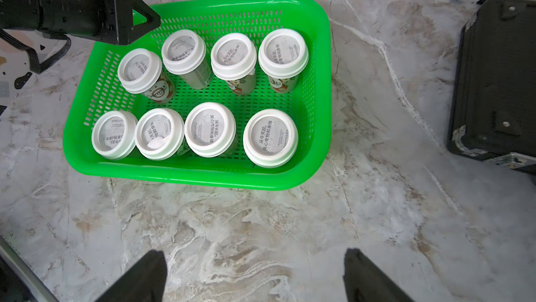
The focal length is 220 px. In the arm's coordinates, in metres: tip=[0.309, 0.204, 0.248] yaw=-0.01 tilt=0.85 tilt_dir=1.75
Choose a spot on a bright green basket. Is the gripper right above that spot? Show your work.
Bright green basket: at (205, 180)
Spot straight below the gripper: (289, 237)
Gap right in the picture ≈ -0.090 m
Gap up in the picture ≈ 0.058 m
Picture right, in the arm's axes = (cos(yaw), sin(yaw)) = (cos(-0.01), sin(-0.01)) = (1.000, -0.010)
Picture up, in the arm's axes = (-sin(yaw), cos(yaw)) = (0.010, 1.000)
Move = gap right × picture right + gap up × picture up = -0.090 × (1.000, -0.010) + 0.058 × (0.010, 1.000) = (-0.089, 0.059) m
New position = tip + move = (0.309, 0.204) + (-0.089, 0.059) = (0.220, 0.263) m
Length of the move = √((-0.089)² + 0.059²) = 0.107 m
Lined up (within 0.02 m)? 0.107 ≥ 0.02, so no
